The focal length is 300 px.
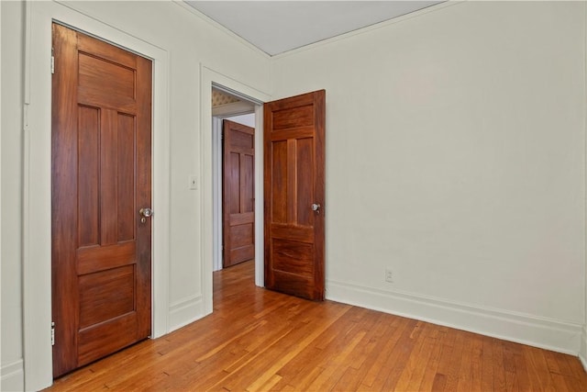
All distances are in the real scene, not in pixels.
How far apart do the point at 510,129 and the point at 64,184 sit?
10.4ft

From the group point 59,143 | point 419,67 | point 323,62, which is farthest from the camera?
point 323,62

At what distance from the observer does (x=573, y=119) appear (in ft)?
7.11

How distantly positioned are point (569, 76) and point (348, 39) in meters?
1.85

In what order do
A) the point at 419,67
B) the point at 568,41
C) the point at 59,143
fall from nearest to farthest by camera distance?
1. the point at 59,143
2. the point at 568,41
3. the point at 419,67

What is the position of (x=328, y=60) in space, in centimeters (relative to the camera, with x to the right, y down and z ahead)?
(38, -144, 322)

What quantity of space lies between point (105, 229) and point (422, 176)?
101 inches

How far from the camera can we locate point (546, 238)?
88.9 inches

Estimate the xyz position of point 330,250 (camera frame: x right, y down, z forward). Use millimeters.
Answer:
(397, 578, 3234)

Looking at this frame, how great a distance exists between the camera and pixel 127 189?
2203 millimetres

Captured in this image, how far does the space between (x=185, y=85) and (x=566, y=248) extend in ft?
10.6

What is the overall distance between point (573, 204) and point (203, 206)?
9.52ft

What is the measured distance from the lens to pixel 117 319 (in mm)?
2148

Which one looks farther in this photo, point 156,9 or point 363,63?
point 363,63

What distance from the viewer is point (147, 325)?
2320mm

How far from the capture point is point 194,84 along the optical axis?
2.68 m

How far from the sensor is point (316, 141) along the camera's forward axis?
3111mm

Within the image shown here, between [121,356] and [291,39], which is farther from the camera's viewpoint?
[291,39]

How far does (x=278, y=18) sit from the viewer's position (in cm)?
282

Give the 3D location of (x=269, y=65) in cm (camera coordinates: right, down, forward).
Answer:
(-29, -155, 360)

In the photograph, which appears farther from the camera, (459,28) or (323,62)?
(323,62)

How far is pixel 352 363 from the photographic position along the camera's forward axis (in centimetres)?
203

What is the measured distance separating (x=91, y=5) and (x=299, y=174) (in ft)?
7.01
